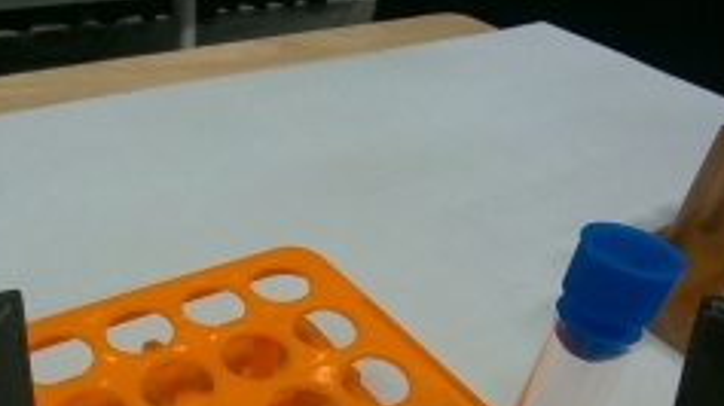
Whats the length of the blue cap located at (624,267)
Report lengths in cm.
approx. 2.3 cm
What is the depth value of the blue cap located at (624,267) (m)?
approx. 0.102 m
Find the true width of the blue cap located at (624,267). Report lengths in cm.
approx. 1.5 cm
